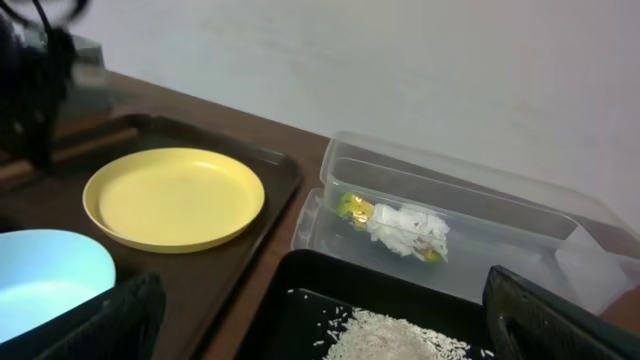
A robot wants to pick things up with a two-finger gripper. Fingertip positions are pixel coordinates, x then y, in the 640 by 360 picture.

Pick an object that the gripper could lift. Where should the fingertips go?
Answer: [[226, 227], [248, 239]]

